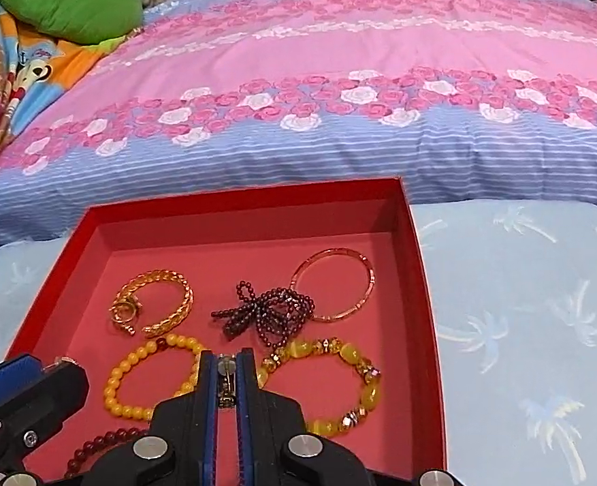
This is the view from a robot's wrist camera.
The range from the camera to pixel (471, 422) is 0.198 m.
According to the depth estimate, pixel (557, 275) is 0.257 m from the camera.
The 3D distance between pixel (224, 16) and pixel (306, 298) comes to 0.693 m.
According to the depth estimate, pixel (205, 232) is 0.317 m from the camera.
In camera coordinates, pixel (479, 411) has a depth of 0.201 m.
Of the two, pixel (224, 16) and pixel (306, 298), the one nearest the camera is pixel (306, 298).
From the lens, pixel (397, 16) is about 0.629 m away.
